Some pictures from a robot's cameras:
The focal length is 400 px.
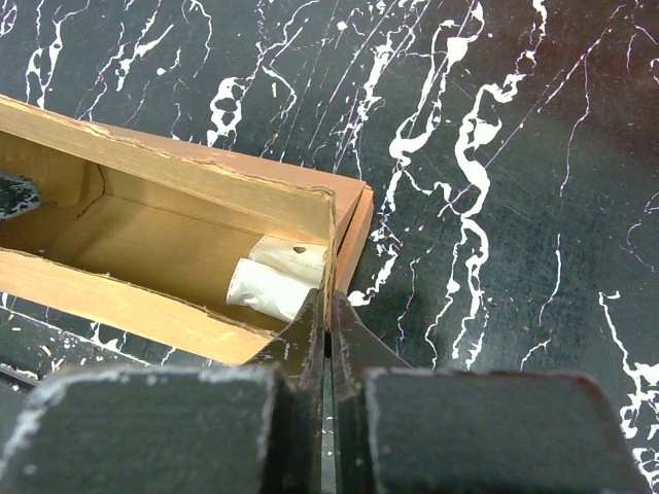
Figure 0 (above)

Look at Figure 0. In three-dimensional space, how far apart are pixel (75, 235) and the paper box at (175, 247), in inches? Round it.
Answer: approx. 2 inches
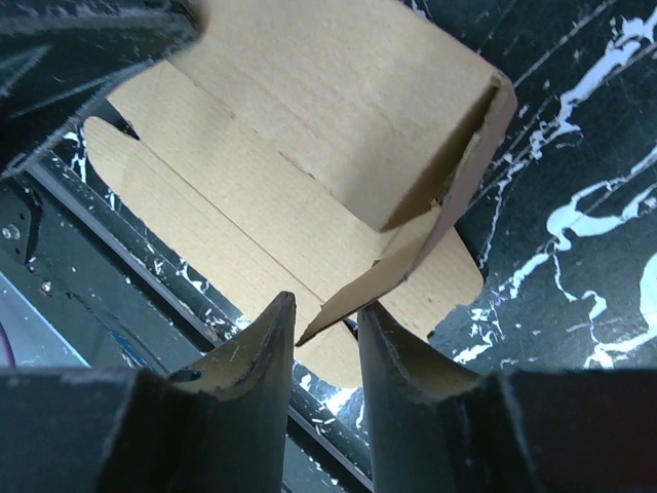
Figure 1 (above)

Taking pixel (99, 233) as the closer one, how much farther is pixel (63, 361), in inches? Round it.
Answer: approx. 3 inches
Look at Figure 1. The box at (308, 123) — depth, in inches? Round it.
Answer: approx. 4 inches
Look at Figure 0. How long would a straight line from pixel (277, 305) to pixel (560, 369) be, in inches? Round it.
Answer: approx. 6 inches
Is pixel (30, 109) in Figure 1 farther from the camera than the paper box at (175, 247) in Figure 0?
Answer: no
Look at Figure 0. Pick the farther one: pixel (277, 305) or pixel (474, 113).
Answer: pixel (474, 113)
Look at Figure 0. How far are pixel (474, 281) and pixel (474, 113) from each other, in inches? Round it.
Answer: approx. 4 inches
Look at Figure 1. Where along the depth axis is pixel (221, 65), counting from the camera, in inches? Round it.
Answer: approx. 5 inches
